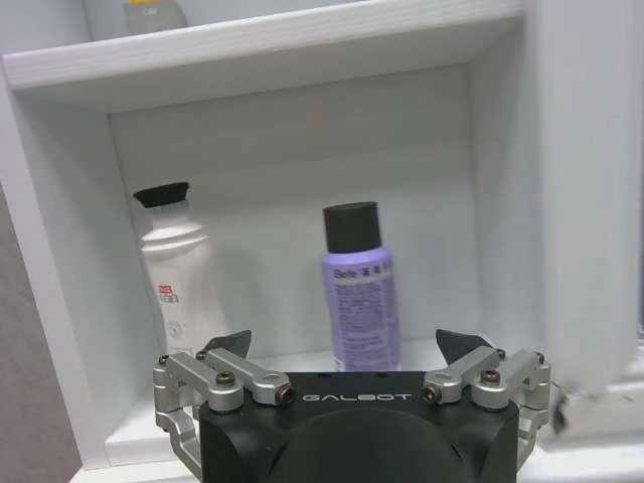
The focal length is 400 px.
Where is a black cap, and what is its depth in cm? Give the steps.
Pixel: (351, 228)
Edge pixels: (326, 230), (378, 225)
Size in the image = sqrt((378 - 326)**2 + (230 - 225)**2) = 52 px
Actual size ~ 3.1 cm
Depth = focal length * actual size / size in the image = 400 * 3.1 / 52 = 23.8 cm
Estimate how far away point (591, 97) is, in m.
0.17
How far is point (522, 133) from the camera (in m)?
0.21
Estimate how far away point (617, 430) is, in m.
0.20
